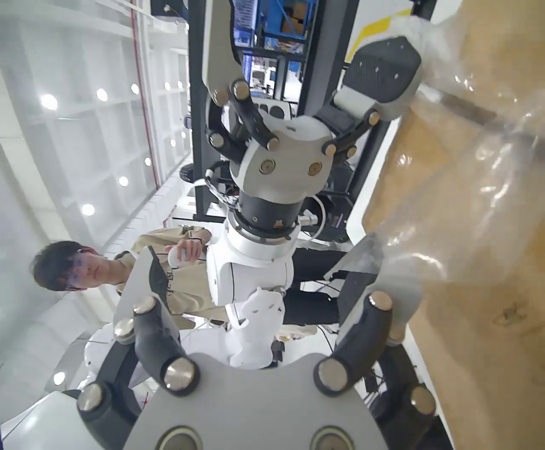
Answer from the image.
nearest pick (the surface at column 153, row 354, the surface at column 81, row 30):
the surface at column 153, row 354
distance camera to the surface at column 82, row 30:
3.09 meters
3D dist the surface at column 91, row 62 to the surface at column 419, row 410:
5.54 meters
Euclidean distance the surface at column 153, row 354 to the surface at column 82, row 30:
5.54 meters
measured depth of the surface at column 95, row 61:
3.47 meters
